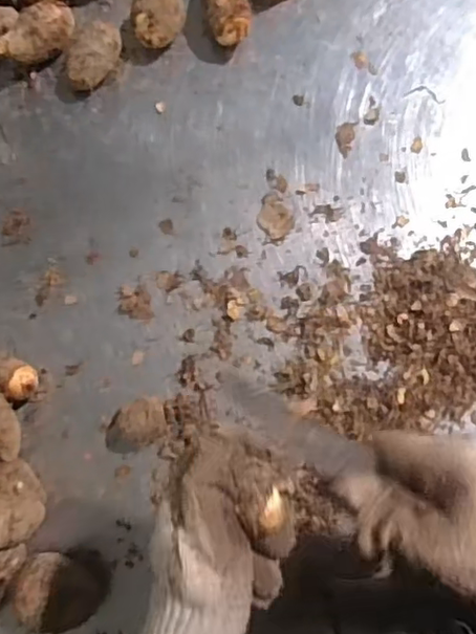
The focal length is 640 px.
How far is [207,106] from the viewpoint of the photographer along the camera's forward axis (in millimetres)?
570

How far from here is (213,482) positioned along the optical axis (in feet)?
1.055

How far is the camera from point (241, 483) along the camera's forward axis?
0.324 meters

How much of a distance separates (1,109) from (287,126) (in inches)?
10.26

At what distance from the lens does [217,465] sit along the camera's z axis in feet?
1.061

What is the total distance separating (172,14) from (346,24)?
0.156 meters

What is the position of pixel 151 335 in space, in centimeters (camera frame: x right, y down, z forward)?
(-7.3, 1.6, 55.1)

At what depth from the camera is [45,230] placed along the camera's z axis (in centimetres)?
57.3

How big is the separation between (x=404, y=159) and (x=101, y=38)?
28.3cm

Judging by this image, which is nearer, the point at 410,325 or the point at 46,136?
the point at 410,325

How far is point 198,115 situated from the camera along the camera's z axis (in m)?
0.570

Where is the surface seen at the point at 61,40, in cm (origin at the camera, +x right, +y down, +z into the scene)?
(-15.6, -24.6, 56.7)

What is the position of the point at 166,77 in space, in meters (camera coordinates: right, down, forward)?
(-0.065, -0.219, 0.579)

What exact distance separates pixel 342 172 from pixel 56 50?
0.279 meters

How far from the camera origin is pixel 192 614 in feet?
1.047

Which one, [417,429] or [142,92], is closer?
[417,429]

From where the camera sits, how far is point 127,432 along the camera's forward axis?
513 millimetres

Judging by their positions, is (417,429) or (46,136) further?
(46,136)

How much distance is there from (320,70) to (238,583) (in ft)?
1.420

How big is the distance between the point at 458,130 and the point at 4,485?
483 mm

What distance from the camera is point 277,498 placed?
0.326 meters
